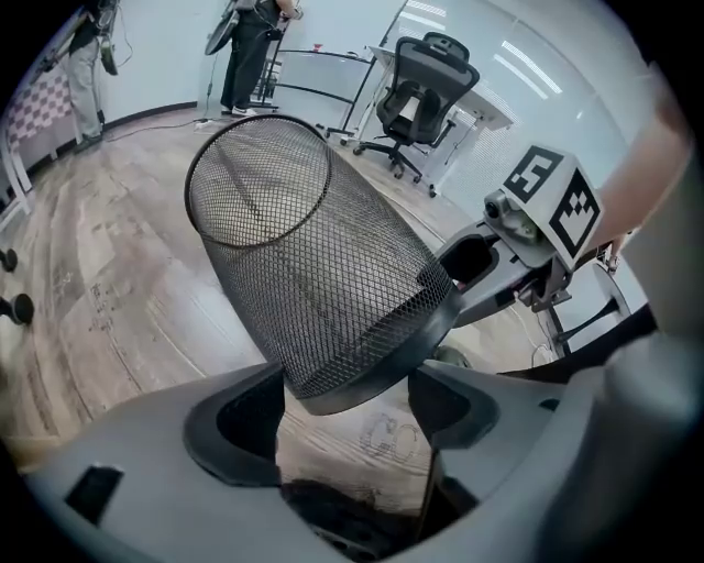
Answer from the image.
**Give an estimate of the distance between the surface at column 372, row 168 and the surface at column 201, row 338. Give it in cm. No need to be exact.**
About 124 centimetres, straight-line.

**Quick one: the surface at column 389, row 147 nearer the lens than the surface at column 372, row 168?**
no

**Between the surface at column 496, row 277 and the surface at column 436, row 199, which is further from where the shot was taken?**
The more distant is the surface at column 436, row 199.

**Distance of the surface at column 311, row 429 from camera < 40 centimetres?**
yes

**Tell me how far into the scene the surface at column 201, row 338 sits, measured from the camera. Give it in cm. No need to be exact.**
Maybe 18 centimetres.

**How far away from the viewer does the surface at column 472, row 327 sit? Give it in cm. No need to be exact.**
Maybe 42 centimetres.

